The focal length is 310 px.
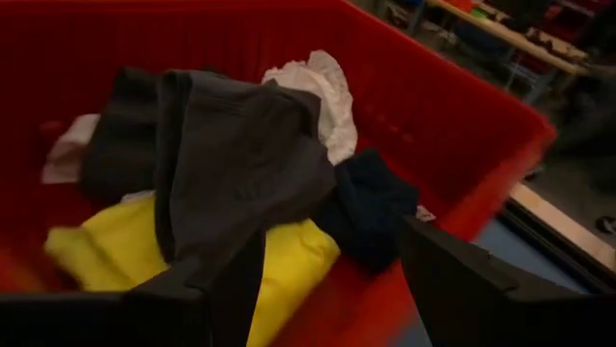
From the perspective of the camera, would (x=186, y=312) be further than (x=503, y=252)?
No

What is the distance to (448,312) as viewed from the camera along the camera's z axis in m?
0.077

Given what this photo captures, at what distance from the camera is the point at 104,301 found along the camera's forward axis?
0.035m

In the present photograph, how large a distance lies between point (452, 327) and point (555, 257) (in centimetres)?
69.3

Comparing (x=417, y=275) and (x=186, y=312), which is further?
(x=417, y=275)

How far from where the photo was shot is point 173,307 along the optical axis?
1.87 inches

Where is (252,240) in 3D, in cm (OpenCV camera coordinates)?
(-1.5, 1.9, 8.7)

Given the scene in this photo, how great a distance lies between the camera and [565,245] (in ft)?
1.993

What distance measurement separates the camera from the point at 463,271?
0.231 ft

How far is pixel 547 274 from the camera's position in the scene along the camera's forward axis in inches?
22.01

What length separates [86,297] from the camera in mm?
35

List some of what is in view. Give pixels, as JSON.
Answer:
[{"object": "dark grey garment", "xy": [240, 153]}]

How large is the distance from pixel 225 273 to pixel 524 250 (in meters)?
0.691

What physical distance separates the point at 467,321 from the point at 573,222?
81.8 centimetres

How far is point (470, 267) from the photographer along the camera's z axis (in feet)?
0.227

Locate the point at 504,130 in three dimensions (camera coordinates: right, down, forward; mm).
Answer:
(276, -61, 436)

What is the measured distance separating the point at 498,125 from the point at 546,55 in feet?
8.406

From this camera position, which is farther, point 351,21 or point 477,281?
point 351,21
